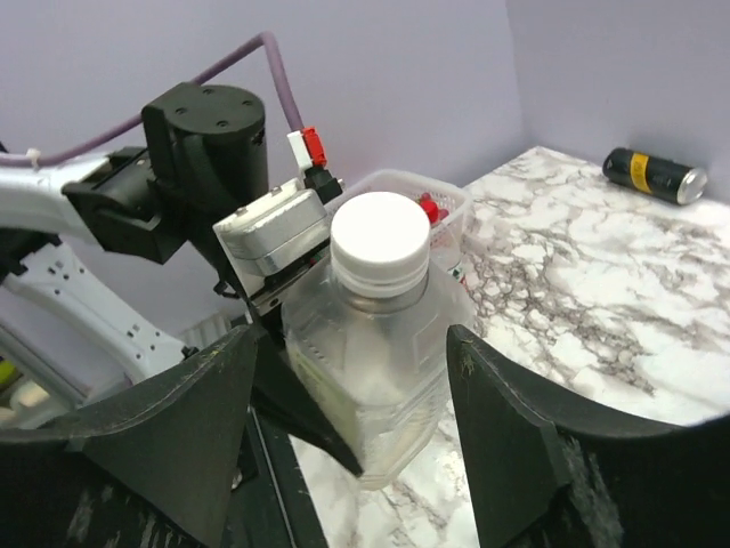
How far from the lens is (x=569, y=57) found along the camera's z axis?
76.9cm

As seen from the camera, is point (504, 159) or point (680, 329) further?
point (504, 159)

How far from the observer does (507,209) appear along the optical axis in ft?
2.687

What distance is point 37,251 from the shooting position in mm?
467

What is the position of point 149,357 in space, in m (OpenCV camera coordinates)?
(-0.257, 0.096, 0.525)

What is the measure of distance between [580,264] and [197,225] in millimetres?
554

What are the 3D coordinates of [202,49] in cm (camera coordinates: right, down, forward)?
(-24.7, -33.9, 66.3)

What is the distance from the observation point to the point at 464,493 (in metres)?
0.463

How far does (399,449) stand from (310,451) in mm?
357

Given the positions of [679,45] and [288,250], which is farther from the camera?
[679,45]

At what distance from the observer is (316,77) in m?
0.751

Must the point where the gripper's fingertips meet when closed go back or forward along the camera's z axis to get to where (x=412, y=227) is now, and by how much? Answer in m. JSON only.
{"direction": "forward", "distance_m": 0.021}

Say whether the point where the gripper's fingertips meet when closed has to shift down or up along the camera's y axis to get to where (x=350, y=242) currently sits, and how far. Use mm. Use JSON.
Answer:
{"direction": "up", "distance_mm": 32}

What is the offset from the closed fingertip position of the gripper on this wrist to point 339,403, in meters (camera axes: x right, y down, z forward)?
(-0.008, 0.041, 0.065)

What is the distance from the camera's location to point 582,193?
30.67 inches

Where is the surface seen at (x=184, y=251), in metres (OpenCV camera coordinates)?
(-0.327, -0.044, 0.795)

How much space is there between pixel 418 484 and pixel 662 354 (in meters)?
0.313

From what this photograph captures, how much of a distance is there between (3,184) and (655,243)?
0.757m

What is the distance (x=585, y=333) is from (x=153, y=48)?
0.710m

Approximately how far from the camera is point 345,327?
7.57 inches

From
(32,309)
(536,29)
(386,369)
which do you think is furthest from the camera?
(536,29)

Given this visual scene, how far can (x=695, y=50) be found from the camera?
1.919 feet

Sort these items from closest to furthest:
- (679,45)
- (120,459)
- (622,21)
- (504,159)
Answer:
(120,459), (679,45), (622,21), (504,159)

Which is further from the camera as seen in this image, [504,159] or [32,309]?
[504,159]

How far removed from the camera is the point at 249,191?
0.273 m

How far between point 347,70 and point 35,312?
2.161ft

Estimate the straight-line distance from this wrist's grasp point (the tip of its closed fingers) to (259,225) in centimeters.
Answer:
7.2
